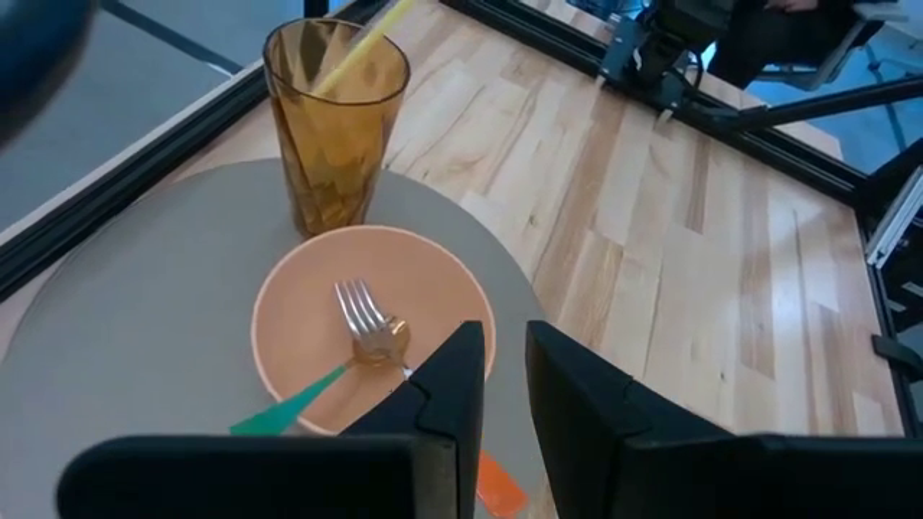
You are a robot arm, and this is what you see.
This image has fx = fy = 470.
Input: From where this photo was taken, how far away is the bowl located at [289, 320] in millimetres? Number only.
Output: 304
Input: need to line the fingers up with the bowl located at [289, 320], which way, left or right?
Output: left
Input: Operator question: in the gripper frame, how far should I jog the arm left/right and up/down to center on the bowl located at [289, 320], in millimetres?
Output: 125 to the left, 83 down
